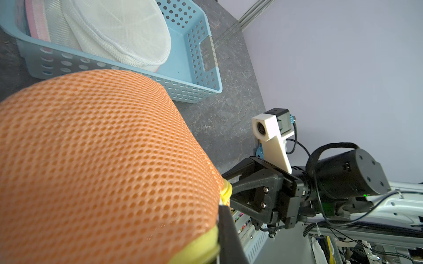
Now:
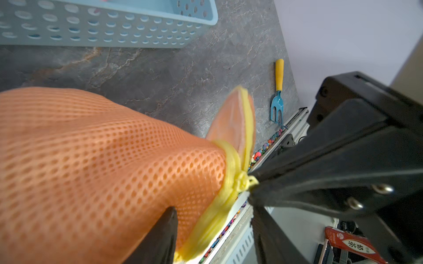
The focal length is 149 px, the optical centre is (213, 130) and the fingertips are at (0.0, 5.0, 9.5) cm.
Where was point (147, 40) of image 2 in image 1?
[175, 96]
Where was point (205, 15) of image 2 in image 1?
[214, 87]
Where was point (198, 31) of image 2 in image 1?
[208, 95]
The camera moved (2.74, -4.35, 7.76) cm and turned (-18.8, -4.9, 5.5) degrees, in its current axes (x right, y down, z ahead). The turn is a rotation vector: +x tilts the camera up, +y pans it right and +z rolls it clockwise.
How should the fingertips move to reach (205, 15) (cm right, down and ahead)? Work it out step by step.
In image 1: (214, 87)
Lens distortion: small
Without the rotation = (214, 87) rotated by (18.8, 4.9, -5.5) degrees = (221, 25)
Parallax in x = 221 - 205 = 16 px
Pixels from centre = 221 - 213 = 8 px
Depth = (focal length * move right - pixels from centre * move ahead) / parallax = (149 * 2.74 - 8 * 7.76) / 16 = (408.26 - 62.08) / 16 = 346.18 / 16 = 21.6 cm
Right of the camera ≈ -1.2 cm
Down from the camera ≈ -15.6 cm
Offset = (right, down, depth) - fingertips = (-1.2, -15.6, 21.6) - (0.0, 5.0, 9.5) = (-1.2, -20.6, 12.1) cm
Would closing now pinch that exact spot? no
